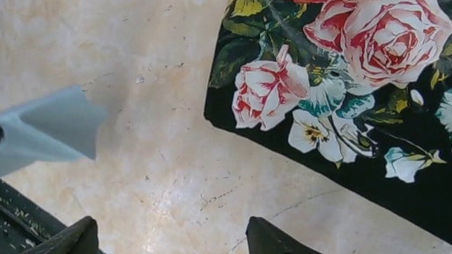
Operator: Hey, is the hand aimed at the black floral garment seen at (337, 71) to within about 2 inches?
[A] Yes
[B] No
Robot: B
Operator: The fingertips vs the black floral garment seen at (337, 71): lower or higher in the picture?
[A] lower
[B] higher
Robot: A
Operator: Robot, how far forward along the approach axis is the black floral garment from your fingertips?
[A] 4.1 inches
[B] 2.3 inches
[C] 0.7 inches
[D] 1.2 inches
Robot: A
